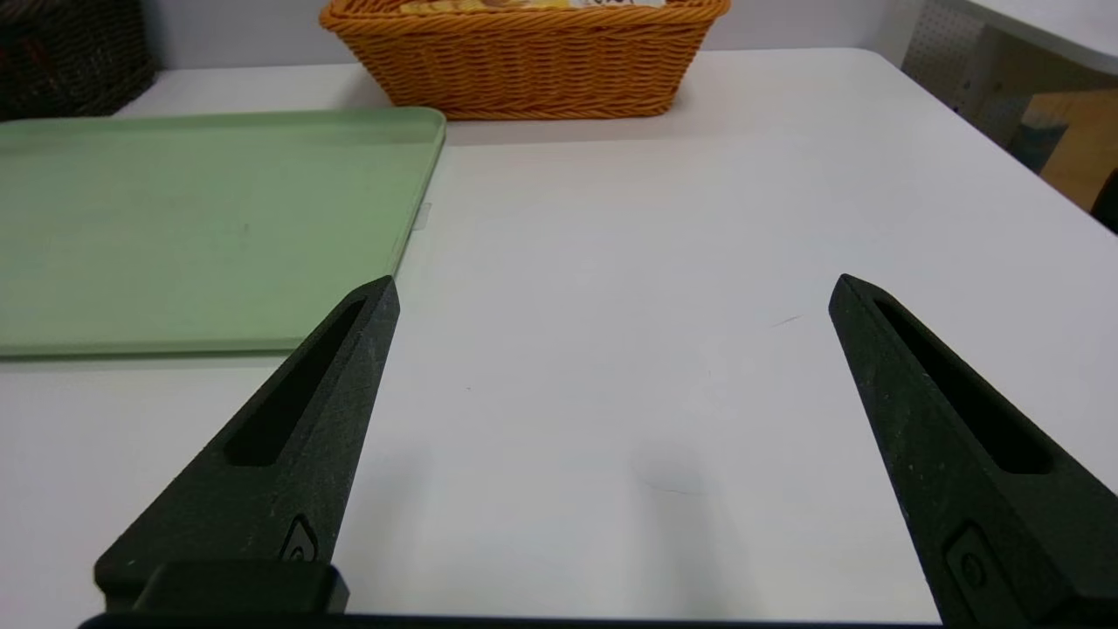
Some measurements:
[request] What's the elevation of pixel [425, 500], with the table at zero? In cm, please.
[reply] 0.0
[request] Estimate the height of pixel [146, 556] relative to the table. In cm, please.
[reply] 12.8
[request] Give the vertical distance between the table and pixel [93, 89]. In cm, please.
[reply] 1.5
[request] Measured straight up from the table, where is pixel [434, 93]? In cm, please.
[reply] 2.0
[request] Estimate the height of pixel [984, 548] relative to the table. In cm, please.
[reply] 11.6
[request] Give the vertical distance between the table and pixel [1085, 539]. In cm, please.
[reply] 12.5
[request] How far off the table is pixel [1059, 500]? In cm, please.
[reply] 12.3
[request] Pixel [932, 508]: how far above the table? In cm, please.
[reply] 10.9
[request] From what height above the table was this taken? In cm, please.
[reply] 18.6
